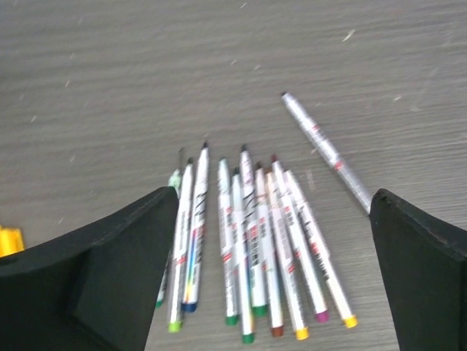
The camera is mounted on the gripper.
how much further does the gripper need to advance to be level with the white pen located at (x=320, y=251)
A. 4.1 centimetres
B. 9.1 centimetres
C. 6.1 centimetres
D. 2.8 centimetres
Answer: A. 4.1 centimetres
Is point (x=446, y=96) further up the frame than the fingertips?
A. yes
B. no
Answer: A. yes
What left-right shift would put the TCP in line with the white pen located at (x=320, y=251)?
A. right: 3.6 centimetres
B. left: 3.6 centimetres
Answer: A. right: 3.6 centimetres
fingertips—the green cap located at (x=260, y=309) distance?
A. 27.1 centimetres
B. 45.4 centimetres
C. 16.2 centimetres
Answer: C. 16.2 centimetres
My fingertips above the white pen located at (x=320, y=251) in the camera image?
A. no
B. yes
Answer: B. yes
